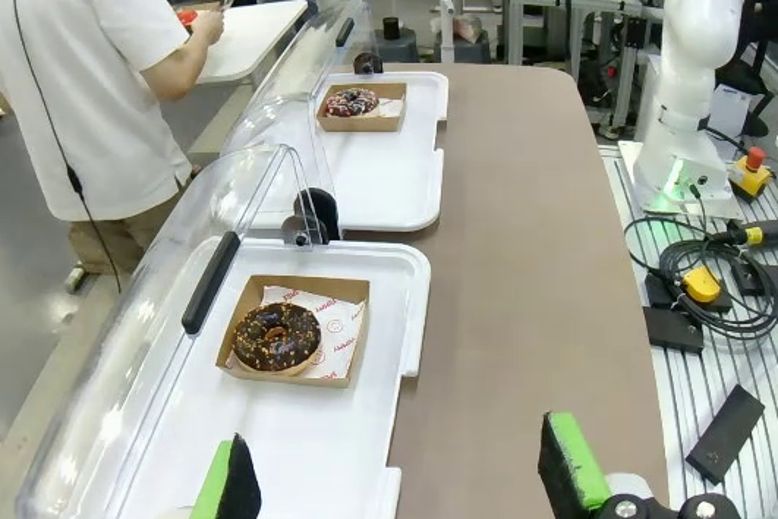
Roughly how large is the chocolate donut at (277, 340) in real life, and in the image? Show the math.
Real size ≈ 8.9 cm
Edges: (235, 339), (320, 339)
Apparent size = 320 - 235 = 85 px
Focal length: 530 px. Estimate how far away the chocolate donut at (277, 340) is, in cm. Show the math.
Distance from the camera = focal length * real size / apparent size = 530 * 8.9 / 85 = 55.5 cm
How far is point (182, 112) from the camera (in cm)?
292.3
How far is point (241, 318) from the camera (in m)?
0.575
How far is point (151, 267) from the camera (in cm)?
45.2
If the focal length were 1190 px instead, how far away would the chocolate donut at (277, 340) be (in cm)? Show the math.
Distance from the camera = focal length * real size / apparent size = 1190 * 8.9 / 85 = 124.6 cm
